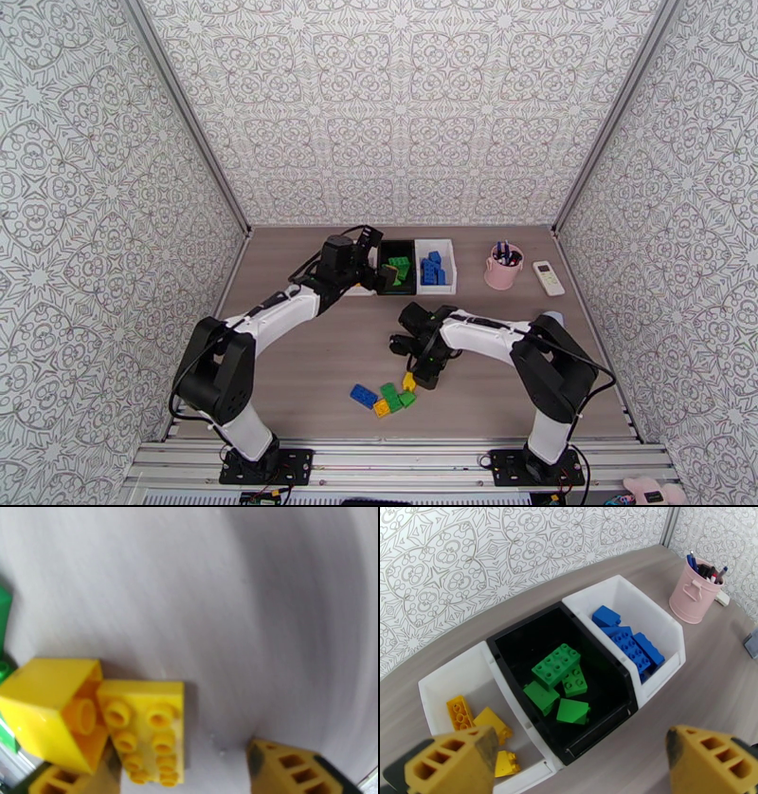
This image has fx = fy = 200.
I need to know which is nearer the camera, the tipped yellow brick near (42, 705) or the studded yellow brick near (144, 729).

The tipped yellow brick.

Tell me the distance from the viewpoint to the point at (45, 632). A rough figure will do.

About 6 cm from the camera.

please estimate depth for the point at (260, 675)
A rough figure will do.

It's roughly 7 cm from the lens.

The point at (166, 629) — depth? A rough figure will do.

Approximately 6 cm.

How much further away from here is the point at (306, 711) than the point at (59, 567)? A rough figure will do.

3 cm, approximately.

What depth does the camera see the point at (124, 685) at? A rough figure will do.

Maybe 7 cm.

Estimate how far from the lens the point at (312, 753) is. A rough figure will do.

I'd say 6 cm.

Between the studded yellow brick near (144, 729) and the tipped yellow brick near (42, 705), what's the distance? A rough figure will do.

roughly 4 cm

